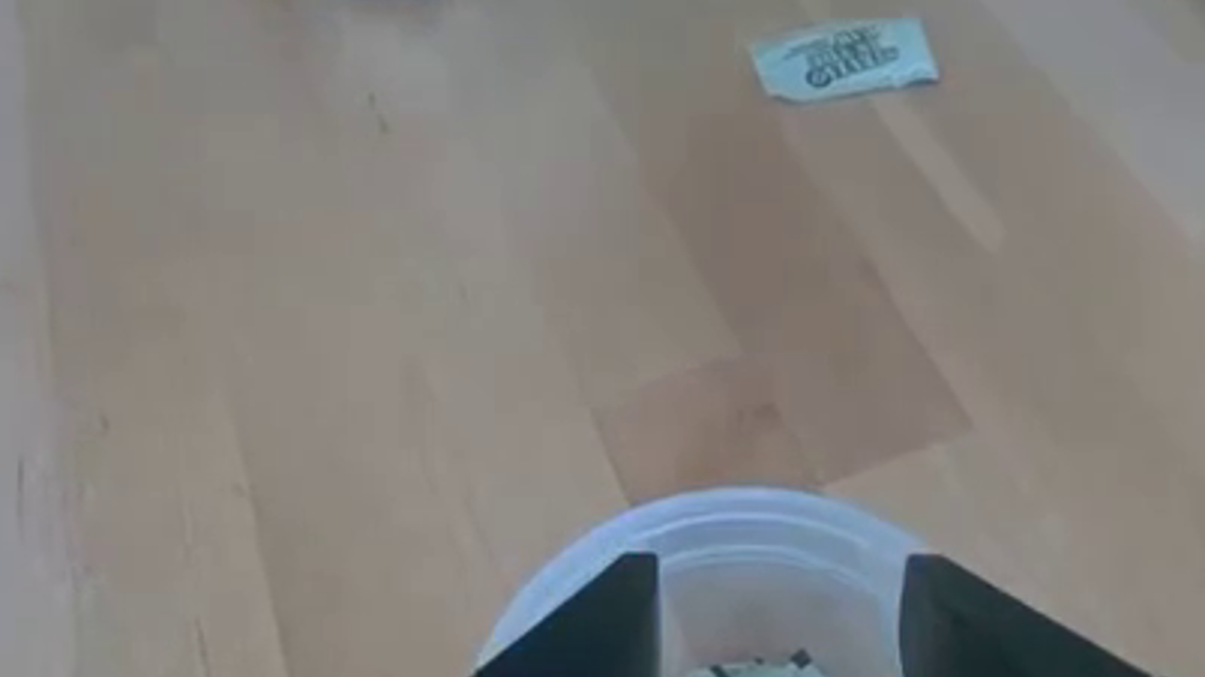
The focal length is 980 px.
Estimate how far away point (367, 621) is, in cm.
23.9
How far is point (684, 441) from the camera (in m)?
0.263
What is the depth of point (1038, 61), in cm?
33.4
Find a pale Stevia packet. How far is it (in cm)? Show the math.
Pixel: (843, 58)
Endpoints: (759, 72), (928, 44)
Size in the image = sqrt((928 - 759)^2 + (72 - 44)^2) = 171 px
Real size ≈ 6.1 cm
Depth = focal length * real size / size in the image = 980 * 6.1 / 171 = 35.0 cm
